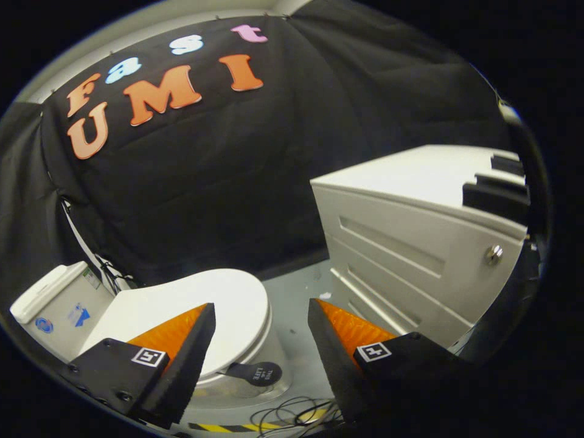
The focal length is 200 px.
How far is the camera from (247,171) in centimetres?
95.0

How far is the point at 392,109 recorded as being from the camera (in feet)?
2.931

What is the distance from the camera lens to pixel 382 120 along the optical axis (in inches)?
36.92

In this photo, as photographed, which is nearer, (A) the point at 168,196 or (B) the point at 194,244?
(A) the point at 168,196

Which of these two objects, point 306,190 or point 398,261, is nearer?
point 398,261

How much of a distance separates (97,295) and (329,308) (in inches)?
24.66

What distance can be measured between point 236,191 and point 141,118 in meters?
0.710

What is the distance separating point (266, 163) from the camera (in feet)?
3.155

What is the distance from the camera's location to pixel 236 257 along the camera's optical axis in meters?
1.134

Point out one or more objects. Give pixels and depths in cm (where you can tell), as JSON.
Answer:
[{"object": "round metal knob", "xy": [494, 253]}, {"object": "yellow-black striped tape", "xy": [212, 428]}, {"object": "white cabinet", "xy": [413, 243], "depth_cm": 20.9}]

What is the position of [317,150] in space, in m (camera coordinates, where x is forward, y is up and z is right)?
(0.995, 0.412, 0.146)

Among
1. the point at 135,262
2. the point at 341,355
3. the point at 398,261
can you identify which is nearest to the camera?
the point at 341,355

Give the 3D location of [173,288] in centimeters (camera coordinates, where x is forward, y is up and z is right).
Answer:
(35.0, -17.3, -25.1)

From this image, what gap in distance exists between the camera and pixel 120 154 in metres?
0.708

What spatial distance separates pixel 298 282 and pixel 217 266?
20.03 inches

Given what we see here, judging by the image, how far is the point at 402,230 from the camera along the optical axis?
0.730 ft

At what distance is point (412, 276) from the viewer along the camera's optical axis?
22.7cm

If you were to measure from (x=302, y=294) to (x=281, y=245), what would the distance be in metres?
0.352
